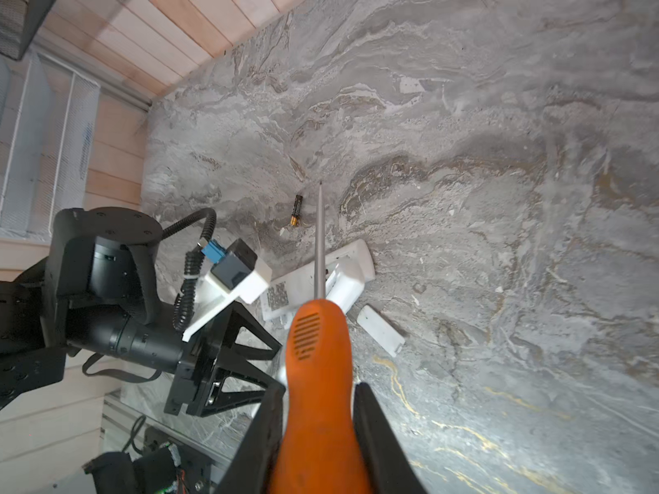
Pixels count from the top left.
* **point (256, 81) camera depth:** 50 cm
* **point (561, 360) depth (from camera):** 25 cm
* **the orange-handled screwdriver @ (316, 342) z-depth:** 9 cm
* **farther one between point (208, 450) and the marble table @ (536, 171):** Point (208, 450)
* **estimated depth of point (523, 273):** 27 cm
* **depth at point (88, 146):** 56 cm
